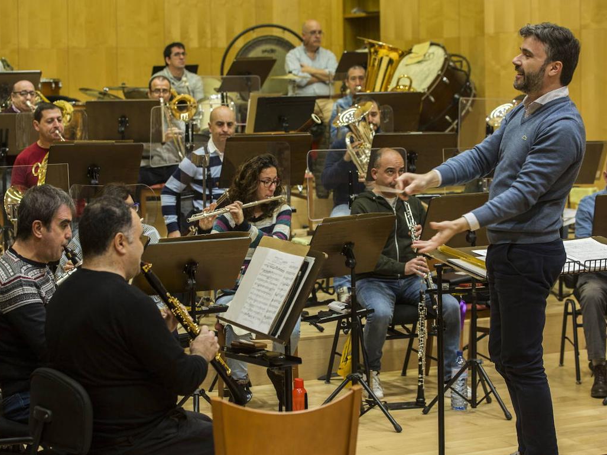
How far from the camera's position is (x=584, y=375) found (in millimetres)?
5213

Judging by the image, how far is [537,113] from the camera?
9.77 ft

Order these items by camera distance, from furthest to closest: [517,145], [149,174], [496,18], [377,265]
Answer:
[496,18], [149,174], [377,265], [517,145]

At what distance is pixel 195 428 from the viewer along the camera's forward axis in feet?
8.84

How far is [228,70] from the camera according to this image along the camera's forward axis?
9900 mm

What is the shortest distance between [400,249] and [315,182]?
0.78 metres

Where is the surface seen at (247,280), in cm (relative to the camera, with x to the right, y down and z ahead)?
(-19, 18, 319)

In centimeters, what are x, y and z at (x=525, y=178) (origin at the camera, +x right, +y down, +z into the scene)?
(68, -15, 286)

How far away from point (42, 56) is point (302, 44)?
119 inches

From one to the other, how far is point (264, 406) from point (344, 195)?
4.74 feet

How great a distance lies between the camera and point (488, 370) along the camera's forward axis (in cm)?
530

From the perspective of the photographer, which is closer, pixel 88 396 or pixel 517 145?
pixel 88 396

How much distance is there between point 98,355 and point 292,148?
3.42 m

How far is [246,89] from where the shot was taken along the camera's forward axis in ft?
27.4

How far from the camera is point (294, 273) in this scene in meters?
3.06

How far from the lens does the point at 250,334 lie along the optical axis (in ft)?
14.9

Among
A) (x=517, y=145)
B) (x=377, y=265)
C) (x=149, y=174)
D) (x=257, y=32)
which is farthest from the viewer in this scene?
(x=257, y=32)

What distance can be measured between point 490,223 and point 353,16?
8954 mm

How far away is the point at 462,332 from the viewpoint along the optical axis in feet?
16.8

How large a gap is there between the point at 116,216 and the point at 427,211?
2.18 meters

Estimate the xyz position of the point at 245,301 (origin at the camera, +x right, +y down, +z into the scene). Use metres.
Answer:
(-0.19, 0.25, 3.13)

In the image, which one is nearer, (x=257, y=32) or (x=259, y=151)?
(x=259, y=151)

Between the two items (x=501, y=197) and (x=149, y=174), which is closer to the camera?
(x=501, y=197)
